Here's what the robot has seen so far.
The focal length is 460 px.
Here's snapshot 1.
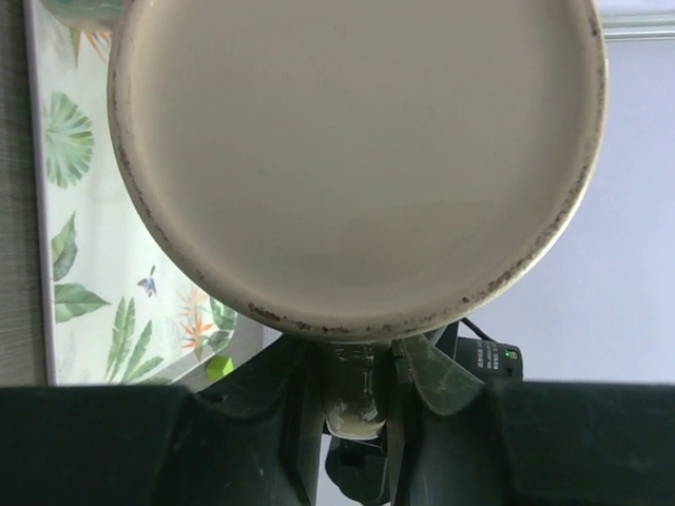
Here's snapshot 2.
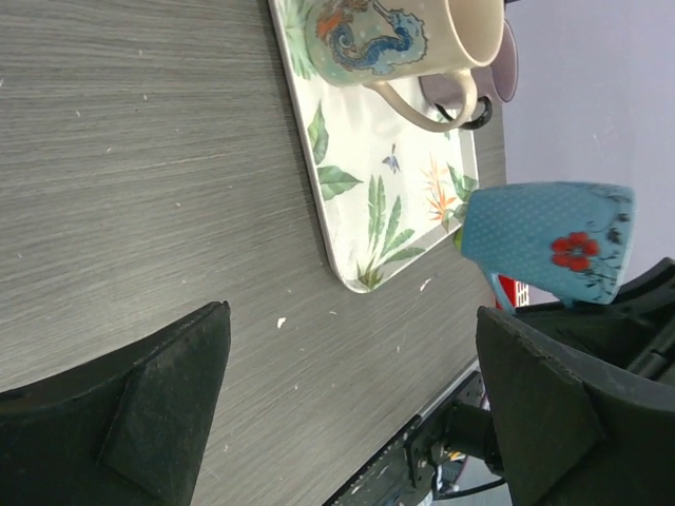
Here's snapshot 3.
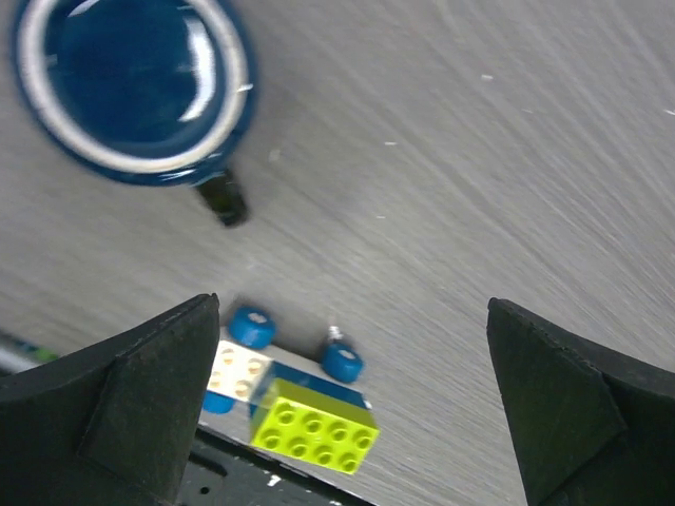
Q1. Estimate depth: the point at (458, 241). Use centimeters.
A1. I'd estimate 30.3 cm.

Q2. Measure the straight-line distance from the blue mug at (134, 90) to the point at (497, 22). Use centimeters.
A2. ~21.3 cm

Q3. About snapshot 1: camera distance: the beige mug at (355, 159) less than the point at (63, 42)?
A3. yep

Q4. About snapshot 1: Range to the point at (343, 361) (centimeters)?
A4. The point at (343, 361) sits about 11.3 cm away.

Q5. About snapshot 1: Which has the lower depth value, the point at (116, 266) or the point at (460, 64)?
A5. Closer: the point at (460, 64)

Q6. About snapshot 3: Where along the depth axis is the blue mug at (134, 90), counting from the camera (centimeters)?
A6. 16.4 cm or so.

